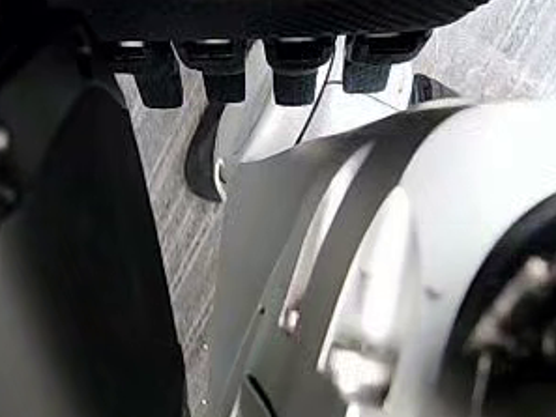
The photo places the point at (141, 371) at a depth of 6.0 centimeters.
The photo places the point at (491, 380) at a depth of 7.1 centimeters.
The photo places the point at (347, 348) at a depth of 8.6 centimeters.
The photo places the point at (452, 367) at a depth of 7.7 centimeters.
The photo places the point at (298, 356) at a depth of 9.7 centimeters.
The photo places the point at (115, 150) at a depth of 5.9 centimeters.
The estimated depth of the point at (364, 55) from the camera is 12.5 centimeters.
